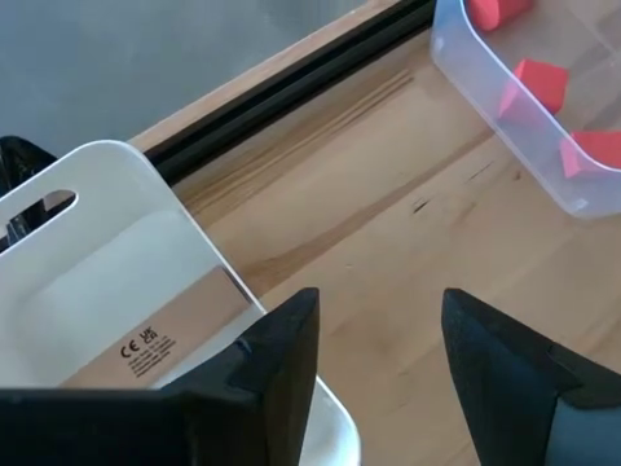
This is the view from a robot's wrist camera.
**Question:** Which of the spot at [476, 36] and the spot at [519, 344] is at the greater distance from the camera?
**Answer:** the spot at [476, 36]

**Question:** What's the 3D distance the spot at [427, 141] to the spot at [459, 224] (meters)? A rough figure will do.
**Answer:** 0.06 metres

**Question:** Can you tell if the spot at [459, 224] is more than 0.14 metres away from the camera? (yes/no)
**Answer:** yes

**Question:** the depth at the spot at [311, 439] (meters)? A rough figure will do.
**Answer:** 0.24 metres

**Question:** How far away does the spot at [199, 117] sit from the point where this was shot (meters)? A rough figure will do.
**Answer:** 0.28 metres

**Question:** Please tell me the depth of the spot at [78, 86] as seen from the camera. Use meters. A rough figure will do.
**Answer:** 1.09 metres

